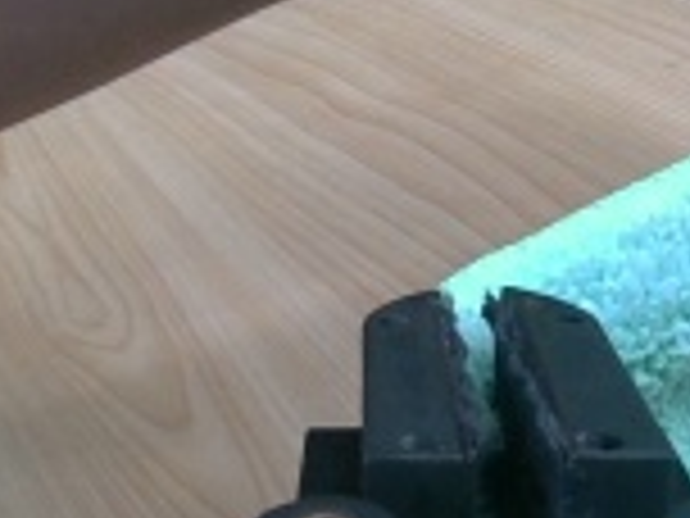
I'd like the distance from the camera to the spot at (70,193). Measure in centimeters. Maybe 33.5 centimeters.
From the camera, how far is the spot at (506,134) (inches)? Around 12.7 inches.
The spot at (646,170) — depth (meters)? Somewhere near 0.296 meters.
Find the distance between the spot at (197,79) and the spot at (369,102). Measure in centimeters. Just about 7.6 centimeters.
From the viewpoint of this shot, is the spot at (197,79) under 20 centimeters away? no
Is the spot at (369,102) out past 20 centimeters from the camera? yes
